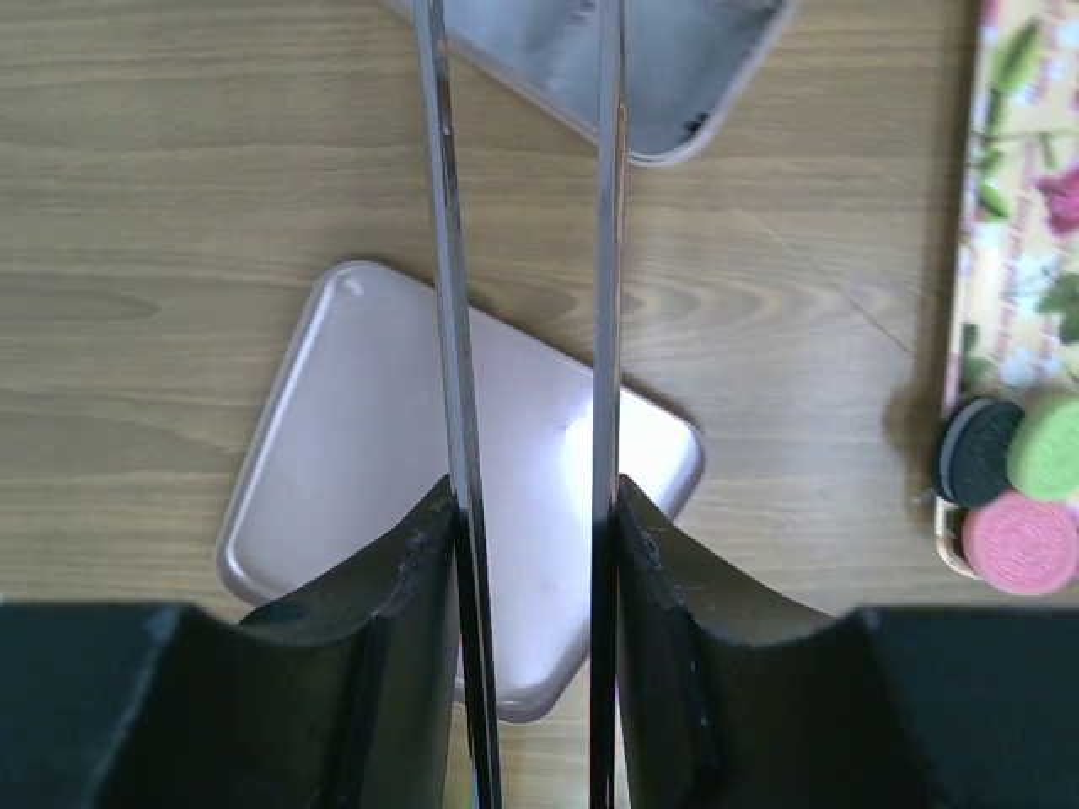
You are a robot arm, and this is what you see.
The physical length of the black round cookie @ (975, 437) comes to roughly 44 mm.
The distance from the camera to the black round cookie @ (975, 437) is 255 mm.
The actual distance between the pink round cookie @ (1020, 540) and the floral tray @ (1014, 346) is close to 83 mm.
